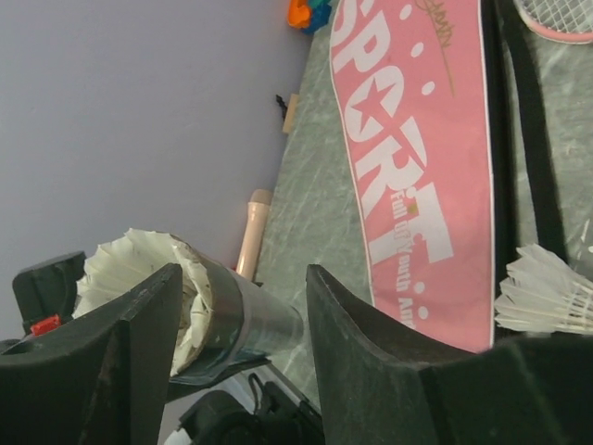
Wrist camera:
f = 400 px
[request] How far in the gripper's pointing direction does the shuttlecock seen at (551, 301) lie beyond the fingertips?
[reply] Approx. 4.7 cm.
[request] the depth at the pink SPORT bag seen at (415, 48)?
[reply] It's about 47.3 cm away.
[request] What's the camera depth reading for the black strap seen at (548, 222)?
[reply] Somewhere near 31.6 cm.
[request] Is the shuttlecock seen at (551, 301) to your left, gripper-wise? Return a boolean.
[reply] false
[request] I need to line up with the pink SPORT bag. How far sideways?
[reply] 19.1 cm to the right.
